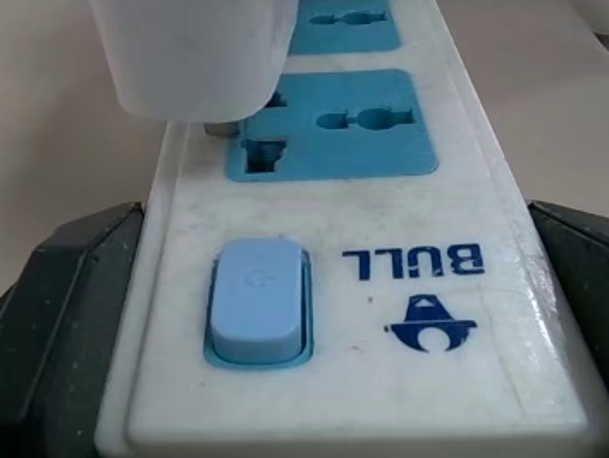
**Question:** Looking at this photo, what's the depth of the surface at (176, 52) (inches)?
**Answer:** About 3.2 in from the camera.

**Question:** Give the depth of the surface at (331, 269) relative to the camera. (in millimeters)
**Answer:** About 89 mm from the camera.

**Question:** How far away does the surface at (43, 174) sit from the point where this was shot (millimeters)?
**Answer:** The depth is 156 mm.

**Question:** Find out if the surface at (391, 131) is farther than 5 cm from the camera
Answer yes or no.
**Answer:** yes

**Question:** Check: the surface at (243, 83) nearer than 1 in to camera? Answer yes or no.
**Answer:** no

